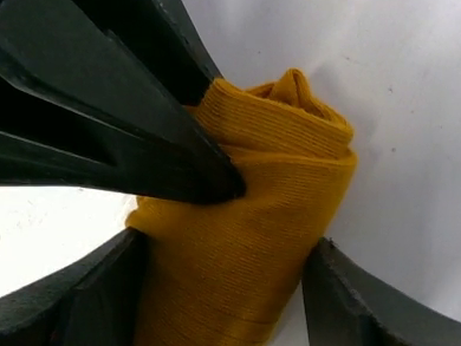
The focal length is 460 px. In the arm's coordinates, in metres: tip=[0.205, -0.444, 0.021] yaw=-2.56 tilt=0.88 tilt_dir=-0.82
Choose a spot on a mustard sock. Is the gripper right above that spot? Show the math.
Mustard sock: at (226, 262)
Going straight down, the gripper lands at: (223, 238)
Offset right in the image: about 0.007 m
Offset up in the image: about -0.004 m
Image right, in the arm's axes = (cos(yaw), sin(yaw)) = (cos(-2.56), sin(-2.56)) = (-0.836, -0.549)
Image up, in the arm's axes = (-sin(yaw), cos(yaw)) = (0.549, -0.836)
Move = offset right * image right + offset up * image up = 0.007 * (-0.836, -0.549) + (-0.004) * (0.549, -0.836) = (-0.008, 0.000) m
Goal = tip + move = (0.205, -0.444) + (-0.008, 0.000) = (0.197, -0.444) m
Length of the move = sqrt((-0.008)^2 + 0.000^2) = 0.008 m
Lined up (within 0.02 m)? 0.008 < 0.02, so yes
